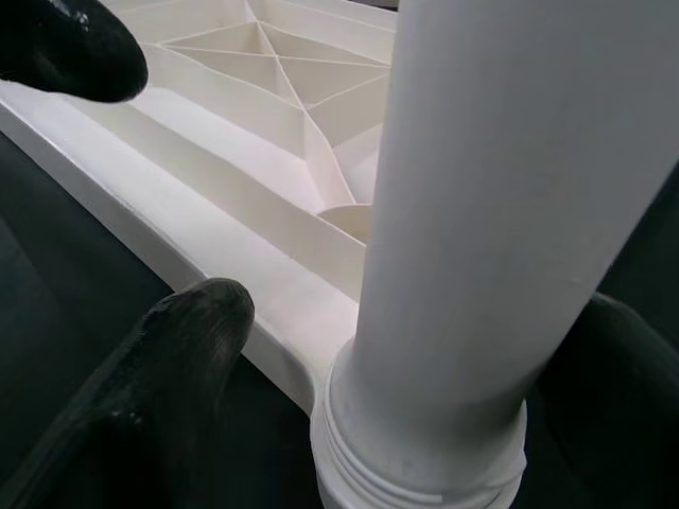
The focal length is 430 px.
At what distance from the camera does the surface at (424,325) appear, in cm? Say it as you would aloud. Six centimetres
At what distance from the camera does the surface at (375,400) appear, in cm? Say it as you would aloud. Seven centimetres
At what distance from the camera does the surface at (178,207) appear, in cm? Say it as you would aloud. Eighteen centimetres
At what distance from the camera does the surface at (76,119) appear, in cm? Say it as you would aloud. Twenty-three centimetres
At what distance from the camera does the surface at (99,181) appear, in cm? Say it as you would aloud. Eighteen centimetres
At what distance from the camera does the surface at (477,337) appear, in cm? Say it as you would aloud. Six centimetres
